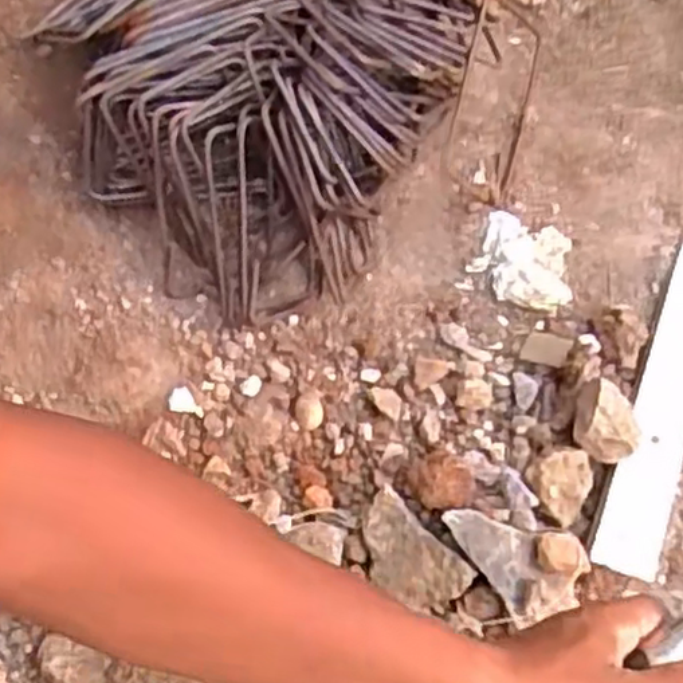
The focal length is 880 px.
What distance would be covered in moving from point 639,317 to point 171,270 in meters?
0.349

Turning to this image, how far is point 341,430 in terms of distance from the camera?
0.648m

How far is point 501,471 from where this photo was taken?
0.634 metres

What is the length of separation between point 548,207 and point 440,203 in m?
0.082

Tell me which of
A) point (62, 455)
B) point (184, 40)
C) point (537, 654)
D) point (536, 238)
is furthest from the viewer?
point (536, 238)

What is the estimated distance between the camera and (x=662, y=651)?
1.613 feet

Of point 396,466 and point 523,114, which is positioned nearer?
point 396,466

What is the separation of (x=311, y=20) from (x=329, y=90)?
0.070 m

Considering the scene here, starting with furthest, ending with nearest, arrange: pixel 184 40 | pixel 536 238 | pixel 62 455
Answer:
pixel 536 238
pixel 184 40
pixel 62 455

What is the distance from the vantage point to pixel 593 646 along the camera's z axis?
461 millimetres

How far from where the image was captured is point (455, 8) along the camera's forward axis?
0.660 m

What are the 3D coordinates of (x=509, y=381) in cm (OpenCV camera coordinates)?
(11.8, 2.8, 65.8)

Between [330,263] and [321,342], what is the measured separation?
0.061m

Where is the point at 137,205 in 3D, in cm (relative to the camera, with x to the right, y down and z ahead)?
(-15.5, -10.2, 64.5)

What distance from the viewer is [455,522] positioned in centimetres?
59.0

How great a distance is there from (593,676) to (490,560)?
0.507ft

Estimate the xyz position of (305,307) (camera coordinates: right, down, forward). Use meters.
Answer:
(-0.030, -0.026, 0.667)

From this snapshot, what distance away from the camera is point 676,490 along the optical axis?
67.2 cm

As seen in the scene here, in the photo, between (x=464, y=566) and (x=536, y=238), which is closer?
(x=464, y=566)

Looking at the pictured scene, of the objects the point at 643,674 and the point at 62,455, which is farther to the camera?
the point at 643,674

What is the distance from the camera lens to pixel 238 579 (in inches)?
15.24

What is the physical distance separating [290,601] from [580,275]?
1.317 feet

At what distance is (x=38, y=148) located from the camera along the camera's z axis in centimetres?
64.2
